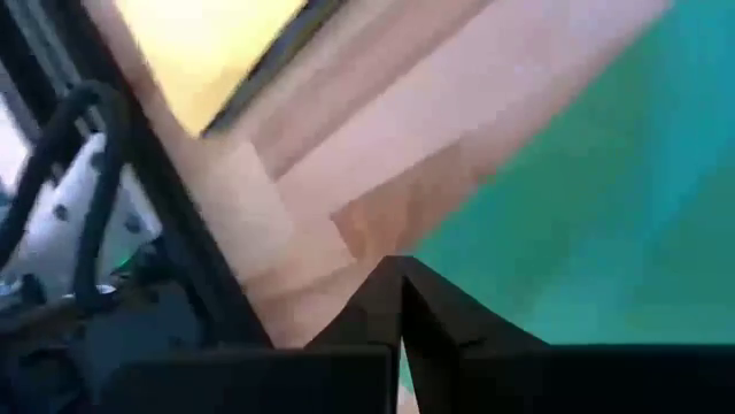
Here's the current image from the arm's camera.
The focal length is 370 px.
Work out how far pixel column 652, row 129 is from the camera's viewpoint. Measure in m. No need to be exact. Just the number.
0.09
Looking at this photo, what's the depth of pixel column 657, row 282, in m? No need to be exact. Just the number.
0.10
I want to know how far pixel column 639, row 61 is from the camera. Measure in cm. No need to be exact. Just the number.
8
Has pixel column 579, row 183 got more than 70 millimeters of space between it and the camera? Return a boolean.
true
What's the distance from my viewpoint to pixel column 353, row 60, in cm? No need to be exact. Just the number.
12
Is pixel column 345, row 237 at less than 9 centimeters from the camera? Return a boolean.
false
